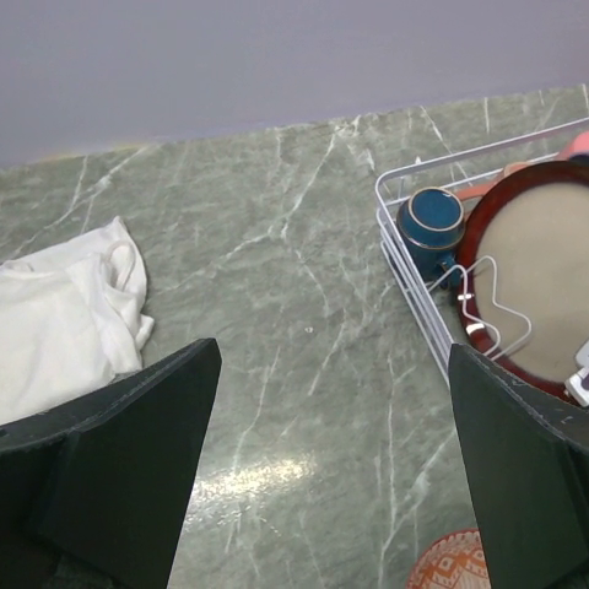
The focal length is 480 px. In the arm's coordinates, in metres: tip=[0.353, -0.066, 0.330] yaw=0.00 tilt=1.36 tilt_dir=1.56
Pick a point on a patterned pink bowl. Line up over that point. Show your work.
Patterned pink bowl: pixel (453, 563)
Where the gripper would land: (321, 479)
Gap right in the image ≈ 0.111 m
Gap up in the image ≈ -0.066 m
Image right, in the arm's axes = (cos(yaw), sin(yaw)) = (cos(0.00), sin(0.00)) = (1.000, 0.000)
Image up, in the arm's axes = (-sin(yaw), cos(yaw)) = (0.000, 1.000)
Move = gap right · image right + gap up · image up = 0.111 · (1.000, 0.000) + (-0.066) · (0.000, 1.000) = (0.111, -0.066) m
New position = tip + move = (0.353, -0.066) + (0.111, -0.066) = (0.464, -0.132) m
Distance to move = √(0.111² + (-0.066)²) = 0.129 m
Lined up before moving (within 0.02 m)? 0.129 ≥ 0.02, so no
